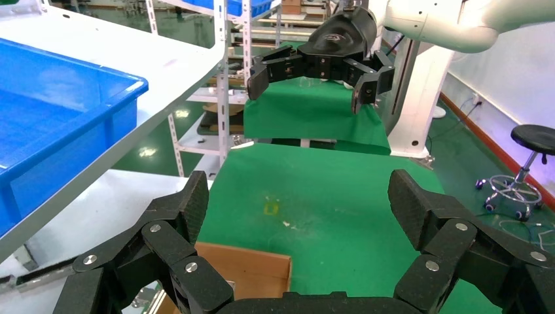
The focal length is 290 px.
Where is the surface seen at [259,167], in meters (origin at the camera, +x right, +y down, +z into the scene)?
(-0.052, 0.020, 0.790)

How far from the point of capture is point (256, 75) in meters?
0.291

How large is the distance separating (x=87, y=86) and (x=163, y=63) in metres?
0.270

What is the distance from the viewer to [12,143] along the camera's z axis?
0.315m

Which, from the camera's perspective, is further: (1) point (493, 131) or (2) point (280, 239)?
(1) point (493, 131)

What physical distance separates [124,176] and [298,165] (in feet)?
1.698

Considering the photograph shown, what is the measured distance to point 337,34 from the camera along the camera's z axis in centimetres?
34.0

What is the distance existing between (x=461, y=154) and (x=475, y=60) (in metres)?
1.221

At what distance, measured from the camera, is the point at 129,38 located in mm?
651

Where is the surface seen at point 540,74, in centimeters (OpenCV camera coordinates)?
(215.3, -70.9, 232.3)

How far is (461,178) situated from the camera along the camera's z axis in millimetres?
2360

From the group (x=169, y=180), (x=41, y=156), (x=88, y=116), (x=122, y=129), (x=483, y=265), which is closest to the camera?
(x=483, y=265)

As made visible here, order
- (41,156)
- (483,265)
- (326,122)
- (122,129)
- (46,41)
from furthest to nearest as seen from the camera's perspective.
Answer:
(326,122) > (46,41) > (122,129) > (41,156) > (483,265)

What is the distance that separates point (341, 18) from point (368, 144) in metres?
1.124

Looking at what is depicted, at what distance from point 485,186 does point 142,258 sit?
2776mm

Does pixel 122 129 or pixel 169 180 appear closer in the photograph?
pixel 122 129

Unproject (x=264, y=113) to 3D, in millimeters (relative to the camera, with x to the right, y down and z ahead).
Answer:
(-69, -230, 1398)

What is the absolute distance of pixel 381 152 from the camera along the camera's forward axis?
4.612 feet

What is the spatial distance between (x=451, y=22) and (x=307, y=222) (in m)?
0.476

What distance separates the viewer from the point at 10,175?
20.9cm

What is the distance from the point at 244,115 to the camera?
140.0 cm

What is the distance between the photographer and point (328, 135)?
56.76 inches

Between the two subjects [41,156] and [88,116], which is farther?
[88,116]
